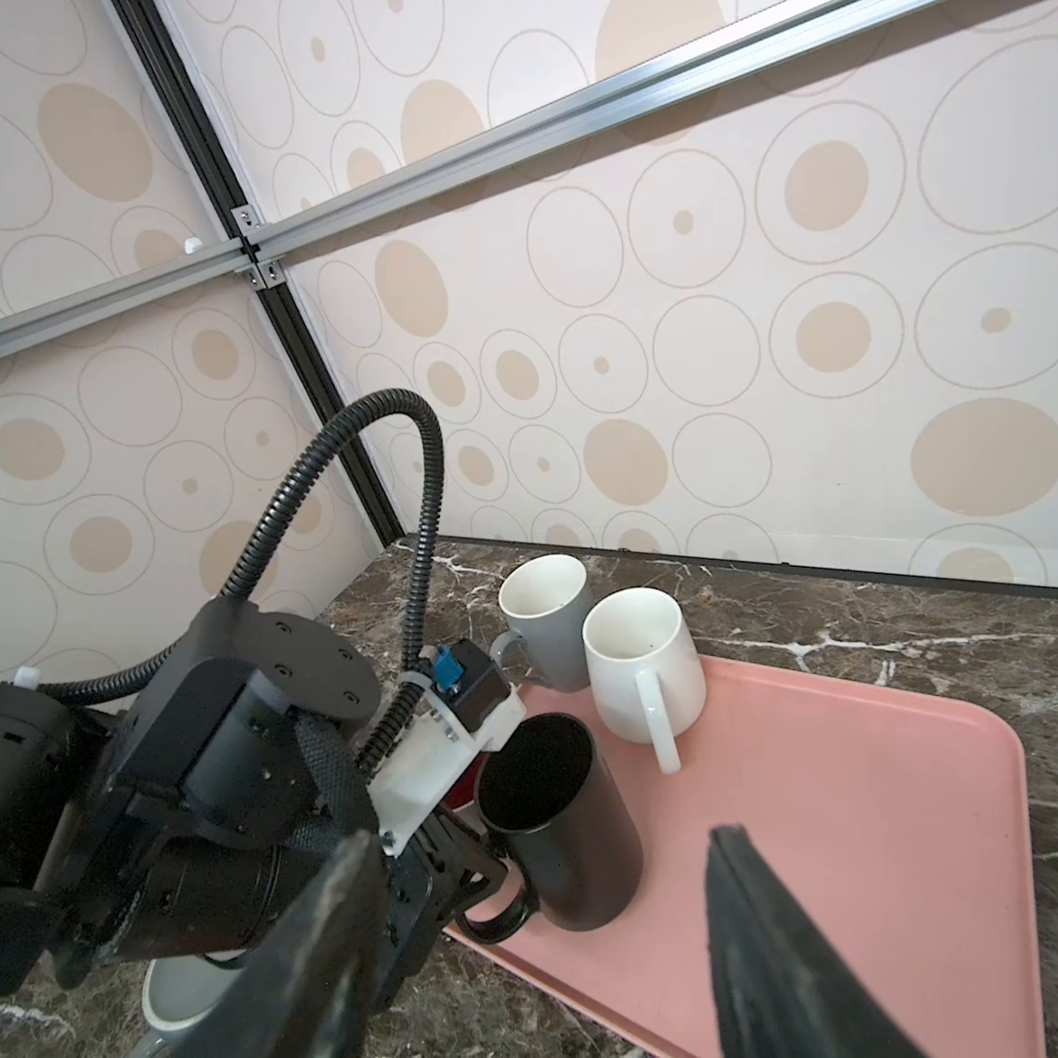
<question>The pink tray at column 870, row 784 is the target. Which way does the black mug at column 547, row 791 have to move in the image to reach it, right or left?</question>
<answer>right</answer>
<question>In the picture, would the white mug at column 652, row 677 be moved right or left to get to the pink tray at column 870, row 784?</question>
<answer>right</answer>
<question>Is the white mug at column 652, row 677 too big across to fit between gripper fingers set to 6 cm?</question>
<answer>yes</answer>
